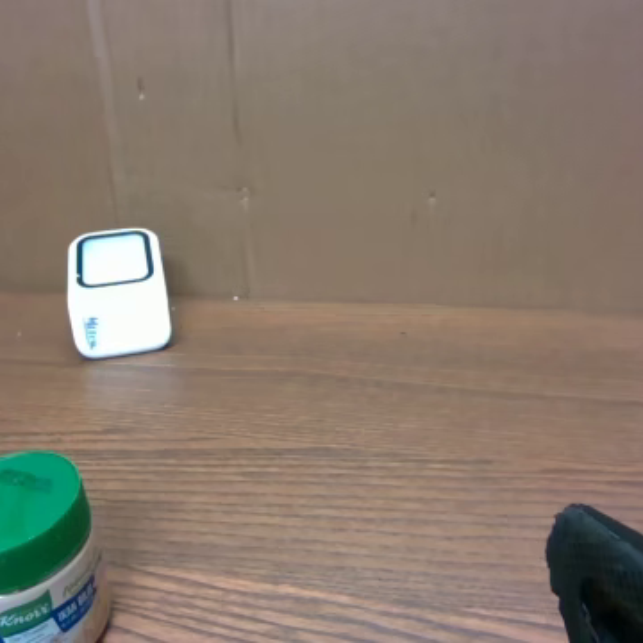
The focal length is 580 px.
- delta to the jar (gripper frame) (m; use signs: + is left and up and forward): 0.101, -0.137, 0.098
